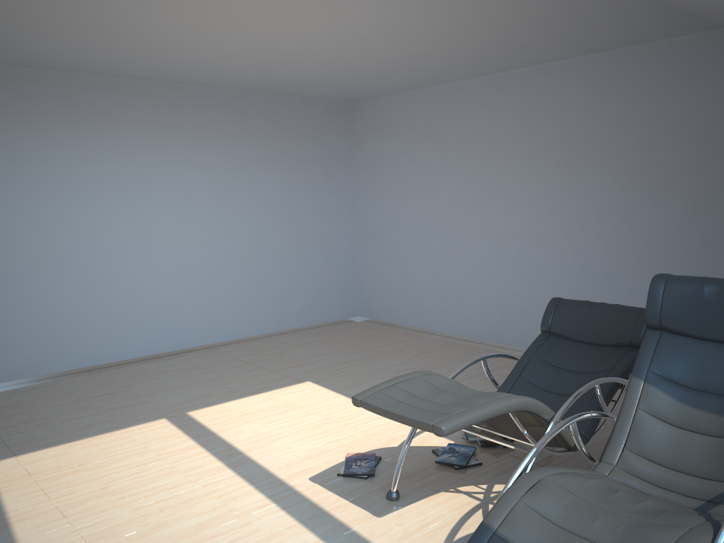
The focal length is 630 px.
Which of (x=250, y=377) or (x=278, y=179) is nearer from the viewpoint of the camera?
(x=250, y=377)

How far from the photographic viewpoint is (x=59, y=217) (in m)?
6.07

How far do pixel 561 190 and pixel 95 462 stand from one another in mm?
4704

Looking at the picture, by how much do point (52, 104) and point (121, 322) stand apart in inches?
88.1

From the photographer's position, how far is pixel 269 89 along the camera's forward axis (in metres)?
7.21

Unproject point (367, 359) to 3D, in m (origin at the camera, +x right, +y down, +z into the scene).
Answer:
(0.06, 0.92, 6.53)

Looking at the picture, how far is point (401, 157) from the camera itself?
777 cm

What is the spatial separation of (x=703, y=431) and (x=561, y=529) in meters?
0.98

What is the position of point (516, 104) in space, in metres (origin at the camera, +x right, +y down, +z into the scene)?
(1.59, -1.71, 6.45)

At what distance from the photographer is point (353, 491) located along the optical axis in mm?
3600

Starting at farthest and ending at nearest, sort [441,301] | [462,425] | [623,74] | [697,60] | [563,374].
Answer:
[441,301], [623,74], [697,60], [563,374], [462,425]

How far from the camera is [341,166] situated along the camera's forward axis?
8310 millimetres

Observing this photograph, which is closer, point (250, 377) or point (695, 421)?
point (695, 421)

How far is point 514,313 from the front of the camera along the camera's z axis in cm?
672

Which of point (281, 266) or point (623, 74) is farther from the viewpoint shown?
point (281, 266)

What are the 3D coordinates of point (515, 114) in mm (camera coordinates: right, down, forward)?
(1587, -1616, 6470)

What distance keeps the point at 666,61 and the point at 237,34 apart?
3.56 m

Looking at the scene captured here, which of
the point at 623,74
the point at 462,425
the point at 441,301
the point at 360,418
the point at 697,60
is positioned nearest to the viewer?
the point at 462,425

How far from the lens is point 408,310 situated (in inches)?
313

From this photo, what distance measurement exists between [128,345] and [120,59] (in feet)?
9.43

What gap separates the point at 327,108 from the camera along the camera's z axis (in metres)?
8.08

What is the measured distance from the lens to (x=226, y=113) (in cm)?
715

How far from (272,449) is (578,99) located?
167 inches
